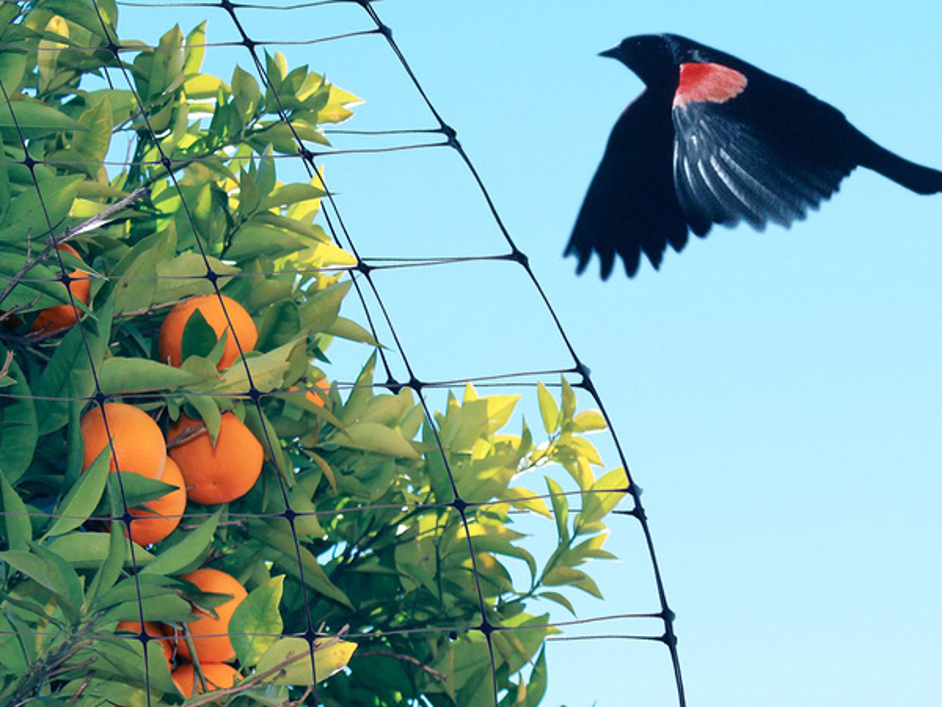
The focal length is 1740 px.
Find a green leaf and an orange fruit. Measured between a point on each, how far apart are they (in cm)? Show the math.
Green leaf: at (73, 369), depth ≈ 124.2 cm
Orange fruit: at (208, 622), depth ≈ 128.0 cm
Difference in the image plane ≈ 20.8 cm
Depth difference = 128.0 − 124.2 = 3.8 cm
Total distance = √(difference in the image plane² + depth difference²) = √(20.8² + 3.8²) = 21.1 cm
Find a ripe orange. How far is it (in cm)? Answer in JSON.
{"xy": [217, 324], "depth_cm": 130.5}
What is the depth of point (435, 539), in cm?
144.7
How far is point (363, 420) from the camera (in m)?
1.384
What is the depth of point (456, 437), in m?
1.531
